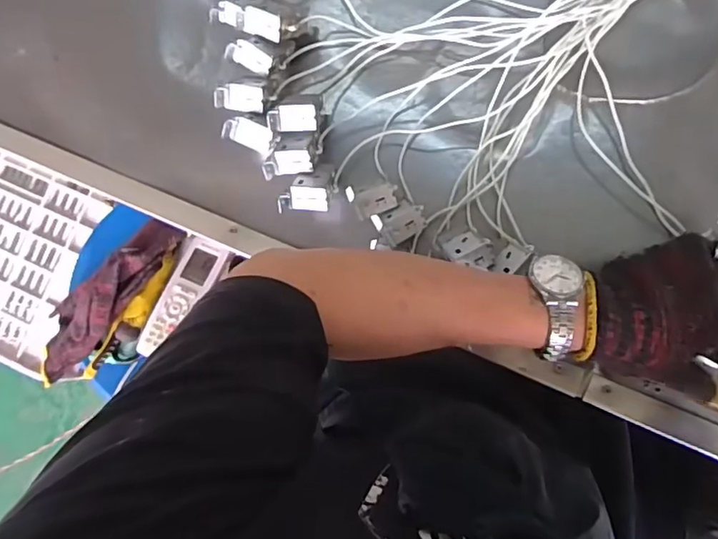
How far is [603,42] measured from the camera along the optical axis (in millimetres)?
517

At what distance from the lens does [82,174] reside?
22.13 inches

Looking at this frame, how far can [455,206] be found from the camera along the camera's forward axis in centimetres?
50.1

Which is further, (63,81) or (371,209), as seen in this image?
(63,81)

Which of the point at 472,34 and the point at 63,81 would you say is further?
the point at 63,81

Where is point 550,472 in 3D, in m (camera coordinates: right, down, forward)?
(0.167, 0.177, 0.489)

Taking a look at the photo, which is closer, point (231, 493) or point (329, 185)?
point (231, 493)

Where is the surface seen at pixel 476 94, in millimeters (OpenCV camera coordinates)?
(110, -163, 525)

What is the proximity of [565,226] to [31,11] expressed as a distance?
0.592 meters

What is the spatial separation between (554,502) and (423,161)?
0.317m

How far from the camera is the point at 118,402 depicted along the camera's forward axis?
0.268 meters

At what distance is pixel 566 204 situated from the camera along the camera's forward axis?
51.7cm

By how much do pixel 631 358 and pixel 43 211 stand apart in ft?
2.759

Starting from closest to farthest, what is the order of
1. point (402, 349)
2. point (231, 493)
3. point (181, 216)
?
point (231, 493), point (402, 349), point (181, 216)

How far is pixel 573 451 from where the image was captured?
1.834 feet

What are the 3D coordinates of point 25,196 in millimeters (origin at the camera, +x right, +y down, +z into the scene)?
(-521, -113, 878)

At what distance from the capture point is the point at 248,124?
501 mm

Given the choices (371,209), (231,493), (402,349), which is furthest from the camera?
(371,209)

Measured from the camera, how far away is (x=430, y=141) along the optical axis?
524mm

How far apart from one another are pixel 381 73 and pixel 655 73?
0.814ft

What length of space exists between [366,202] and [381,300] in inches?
5.18

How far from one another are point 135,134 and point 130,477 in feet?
1.485

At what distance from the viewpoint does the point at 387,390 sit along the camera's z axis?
0.573 metres
